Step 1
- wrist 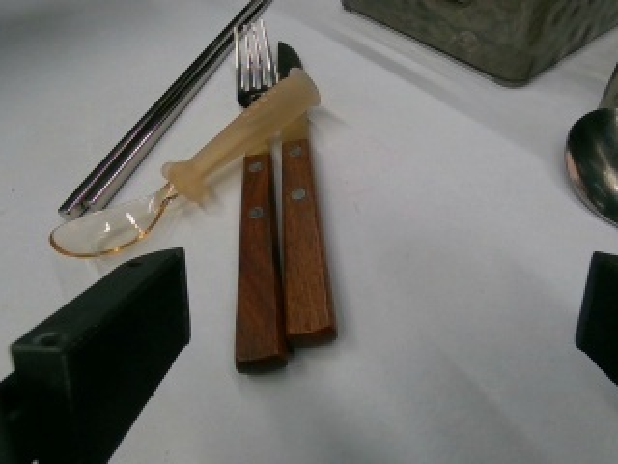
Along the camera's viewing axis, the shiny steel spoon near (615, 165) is six inches out.
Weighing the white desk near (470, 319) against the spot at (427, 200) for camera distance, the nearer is the white desk near (470, 319).
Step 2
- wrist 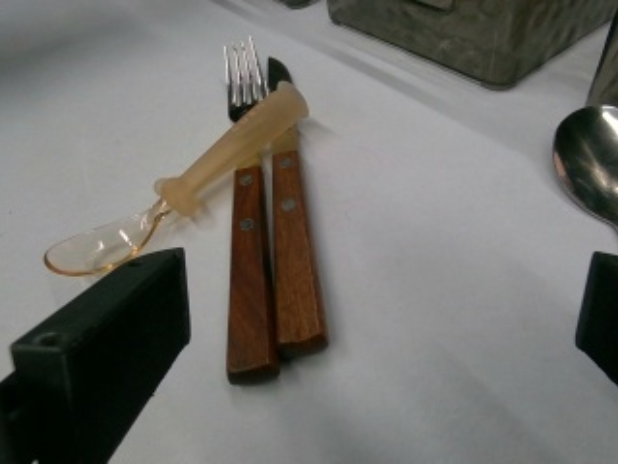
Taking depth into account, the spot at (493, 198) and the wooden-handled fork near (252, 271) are four inches apart.
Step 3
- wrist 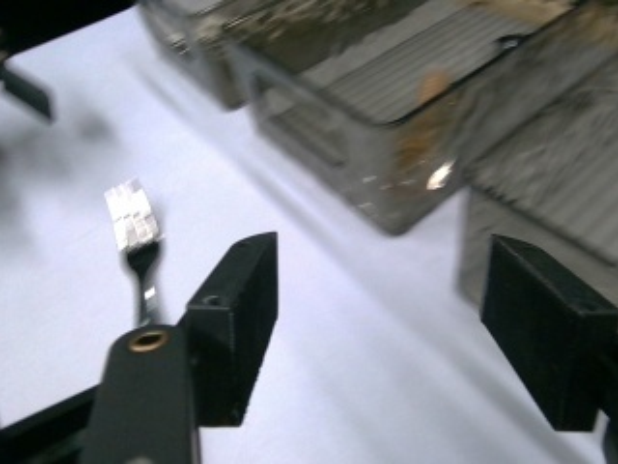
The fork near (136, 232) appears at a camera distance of eleven inches.
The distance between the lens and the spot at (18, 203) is twelve inches.
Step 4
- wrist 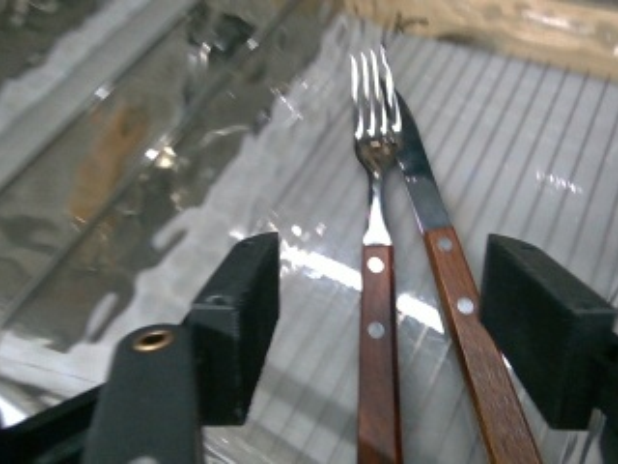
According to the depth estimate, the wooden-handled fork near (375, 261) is seven inches from the camera.
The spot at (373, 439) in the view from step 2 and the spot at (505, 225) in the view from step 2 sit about four inches from each other.
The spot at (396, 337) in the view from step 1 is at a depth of five inches.
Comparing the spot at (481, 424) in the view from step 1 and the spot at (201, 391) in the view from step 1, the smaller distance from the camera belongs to the spot at (481, 424) in the view from step 1.
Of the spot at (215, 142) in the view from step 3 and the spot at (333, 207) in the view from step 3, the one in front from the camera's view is the spot at (333, 207) in the view from step 3.
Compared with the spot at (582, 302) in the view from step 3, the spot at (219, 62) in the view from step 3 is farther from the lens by ten inches.
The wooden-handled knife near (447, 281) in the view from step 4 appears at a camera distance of six inches.
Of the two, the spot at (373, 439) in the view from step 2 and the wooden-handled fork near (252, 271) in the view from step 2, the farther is the wooden-handled fork near (252, 271) in the view from step 2.
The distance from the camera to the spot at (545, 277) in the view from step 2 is five inches.
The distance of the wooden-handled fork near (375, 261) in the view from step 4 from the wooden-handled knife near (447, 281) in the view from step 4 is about one inch.
